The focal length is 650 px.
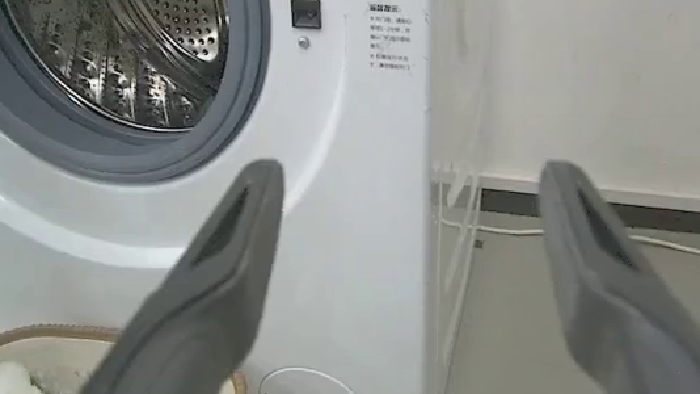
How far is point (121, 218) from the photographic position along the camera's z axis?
62.4cm

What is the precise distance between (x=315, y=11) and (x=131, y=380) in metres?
0.418

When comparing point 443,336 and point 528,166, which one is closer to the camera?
point 443,336

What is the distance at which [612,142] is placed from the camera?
3.169 ft

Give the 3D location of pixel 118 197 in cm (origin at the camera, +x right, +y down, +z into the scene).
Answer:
(-21.5, -0.1, 61.3)

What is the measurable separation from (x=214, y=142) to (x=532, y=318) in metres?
0.532

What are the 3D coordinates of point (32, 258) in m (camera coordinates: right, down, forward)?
(-0.316, 0.059, 0.665)

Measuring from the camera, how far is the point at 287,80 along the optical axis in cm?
49.9

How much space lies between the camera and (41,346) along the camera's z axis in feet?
2.229

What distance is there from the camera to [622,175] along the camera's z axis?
3.240 feet

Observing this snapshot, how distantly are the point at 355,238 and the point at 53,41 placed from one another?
39.0 centimetres

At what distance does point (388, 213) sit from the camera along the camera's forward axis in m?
0.508

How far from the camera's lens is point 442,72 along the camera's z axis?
19.16 inches

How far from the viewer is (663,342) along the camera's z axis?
0.074 meters

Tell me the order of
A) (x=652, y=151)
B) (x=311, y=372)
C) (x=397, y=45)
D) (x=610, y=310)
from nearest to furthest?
(x=610, y=310) → (x=397, y=45) → (x=311, y=372) → (x=652, y=151)

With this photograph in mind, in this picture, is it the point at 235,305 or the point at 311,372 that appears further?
the point at 311,372

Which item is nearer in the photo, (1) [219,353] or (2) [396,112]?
(1) [219,353]

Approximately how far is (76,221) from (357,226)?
29.6 centimetres

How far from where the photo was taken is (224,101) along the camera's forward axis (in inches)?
20.49

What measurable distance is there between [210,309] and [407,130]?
1.289ft

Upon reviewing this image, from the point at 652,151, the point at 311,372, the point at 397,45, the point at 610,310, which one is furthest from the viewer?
the point at 652,151

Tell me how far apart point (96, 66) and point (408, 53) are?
37.0 centimetres

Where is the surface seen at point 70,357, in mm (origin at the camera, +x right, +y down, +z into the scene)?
(-284, 161, 685)
